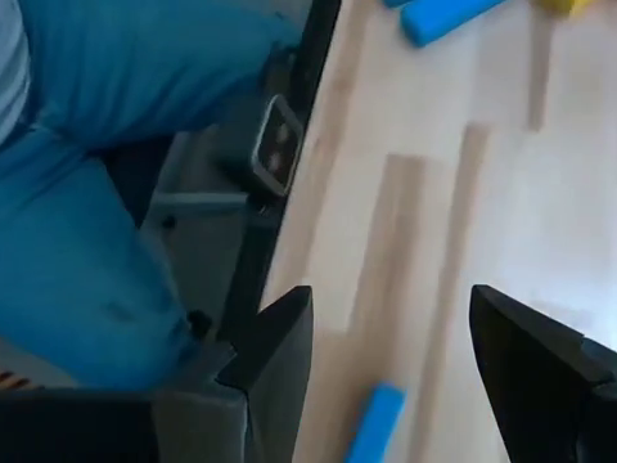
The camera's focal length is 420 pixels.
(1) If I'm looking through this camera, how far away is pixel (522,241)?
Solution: approx. 0.215 m
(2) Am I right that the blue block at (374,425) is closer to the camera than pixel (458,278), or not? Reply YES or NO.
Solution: YES
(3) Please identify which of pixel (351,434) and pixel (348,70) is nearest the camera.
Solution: pixel (351,434)
